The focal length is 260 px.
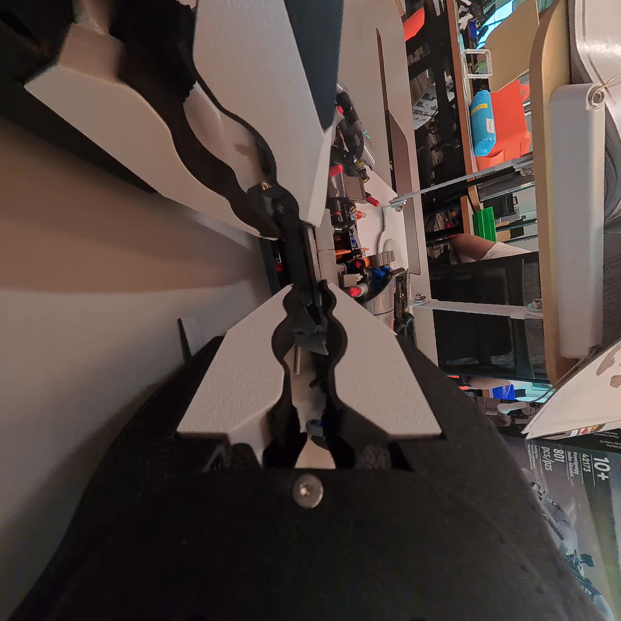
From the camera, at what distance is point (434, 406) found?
0.230 feet

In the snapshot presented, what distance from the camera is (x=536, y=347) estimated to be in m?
0.859

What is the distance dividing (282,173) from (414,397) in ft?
0.285

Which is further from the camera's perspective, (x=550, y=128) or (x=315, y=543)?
(x=550, y=128)

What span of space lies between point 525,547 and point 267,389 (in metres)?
0.060

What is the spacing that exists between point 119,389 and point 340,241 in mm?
160

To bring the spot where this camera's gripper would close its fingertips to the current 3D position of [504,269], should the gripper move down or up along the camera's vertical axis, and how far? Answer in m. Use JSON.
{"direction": "up", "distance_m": 0.129}

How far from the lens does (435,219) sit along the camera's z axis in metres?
3.818

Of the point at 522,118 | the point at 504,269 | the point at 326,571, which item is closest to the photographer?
the point at 326,571

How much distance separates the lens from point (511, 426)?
390 millimetres

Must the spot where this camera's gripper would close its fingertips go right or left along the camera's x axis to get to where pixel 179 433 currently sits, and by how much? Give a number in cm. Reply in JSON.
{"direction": "left", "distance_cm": 3.2}

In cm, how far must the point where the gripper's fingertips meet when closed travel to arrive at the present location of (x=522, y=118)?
225.8

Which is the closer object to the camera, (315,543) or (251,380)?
(315,543)

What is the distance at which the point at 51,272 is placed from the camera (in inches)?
3.49

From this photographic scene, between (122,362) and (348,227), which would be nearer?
(122,362)

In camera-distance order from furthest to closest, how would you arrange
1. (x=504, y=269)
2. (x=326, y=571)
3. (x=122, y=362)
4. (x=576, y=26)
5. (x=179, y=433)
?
1. (x=504, y=269)
2. (x=576, y=26)
3. (x=122, y=362)
4. (x=179, y=433)
5. (x=326, y=571)

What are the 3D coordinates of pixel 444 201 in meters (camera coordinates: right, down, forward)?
(0.900, -0.730, 1.748)

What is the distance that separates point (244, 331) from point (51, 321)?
63 mm

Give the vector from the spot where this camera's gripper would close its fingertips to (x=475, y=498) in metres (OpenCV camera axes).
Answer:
(0.032, 0.052, -0.101)

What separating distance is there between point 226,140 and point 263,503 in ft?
0.577

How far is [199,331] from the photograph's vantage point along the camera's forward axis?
12.5 centimetres

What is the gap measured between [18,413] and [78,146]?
84mm

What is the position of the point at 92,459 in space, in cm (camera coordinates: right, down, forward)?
(-7.8, 5.3, 9.3)

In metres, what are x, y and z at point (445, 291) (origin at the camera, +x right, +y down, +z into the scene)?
(0.572, -0.081, 1.101)

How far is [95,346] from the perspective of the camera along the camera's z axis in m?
0.096

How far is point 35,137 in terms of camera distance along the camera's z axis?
8.8cm

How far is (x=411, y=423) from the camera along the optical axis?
0.215 feet
